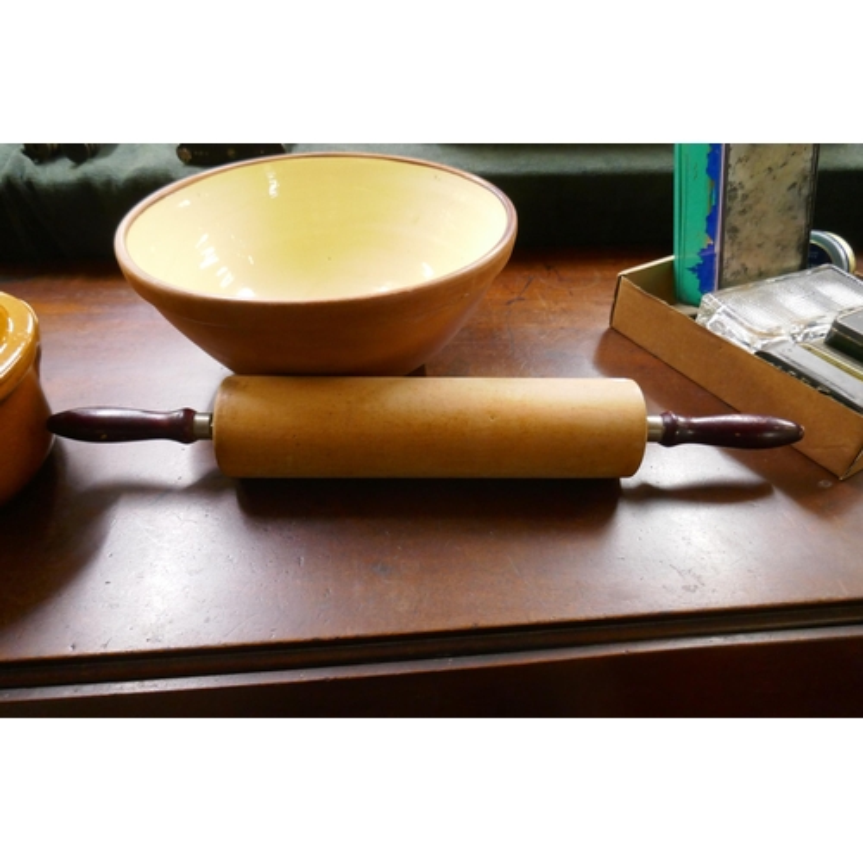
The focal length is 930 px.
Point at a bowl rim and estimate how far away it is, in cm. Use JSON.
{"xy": [304, 302], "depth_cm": 52.0}
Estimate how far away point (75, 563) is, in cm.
53.7
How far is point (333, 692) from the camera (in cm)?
51.0
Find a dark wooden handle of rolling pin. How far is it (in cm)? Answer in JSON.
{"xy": [126, 425], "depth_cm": 56.8}
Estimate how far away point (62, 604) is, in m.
0.517
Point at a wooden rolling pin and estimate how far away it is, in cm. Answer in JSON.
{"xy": [427, 427], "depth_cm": 55.7}
